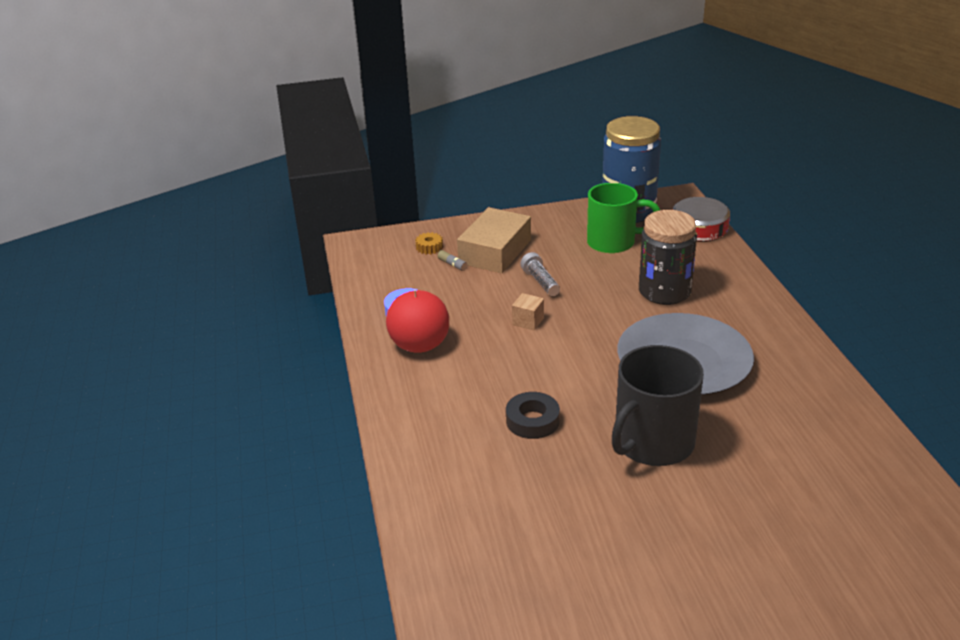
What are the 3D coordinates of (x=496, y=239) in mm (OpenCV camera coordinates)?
(24, -116, 1428)

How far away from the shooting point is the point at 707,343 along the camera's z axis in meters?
1.268

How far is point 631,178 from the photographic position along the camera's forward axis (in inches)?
58.43

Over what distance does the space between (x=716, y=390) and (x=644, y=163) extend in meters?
0.439

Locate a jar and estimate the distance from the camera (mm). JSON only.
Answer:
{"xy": [633, 158], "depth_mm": 1465}

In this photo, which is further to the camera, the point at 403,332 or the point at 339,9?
the point at 339,9

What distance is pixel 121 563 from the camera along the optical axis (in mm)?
2197

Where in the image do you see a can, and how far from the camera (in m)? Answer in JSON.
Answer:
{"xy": [706, 217], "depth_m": 1.472}

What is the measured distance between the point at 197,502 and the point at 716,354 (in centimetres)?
151.1

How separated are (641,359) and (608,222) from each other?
0.369 meters

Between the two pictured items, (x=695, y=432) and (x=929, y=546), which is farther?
(x=695, y=432)

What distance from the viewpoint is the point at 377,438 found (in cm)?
115.0

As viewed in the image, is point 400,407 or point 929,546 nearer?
point 929,546

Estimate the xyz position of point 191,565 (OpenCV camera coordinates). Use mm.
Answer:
(-638, 543, 2185)

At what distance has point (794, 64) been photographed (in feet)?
14.628

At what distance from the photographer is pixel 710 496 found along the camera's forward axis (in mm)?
1055

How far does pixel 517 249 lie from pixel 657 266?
0.774ft

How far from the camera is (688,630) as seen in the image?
0.917m

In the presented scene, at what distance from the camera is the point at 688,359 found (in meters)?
1.099
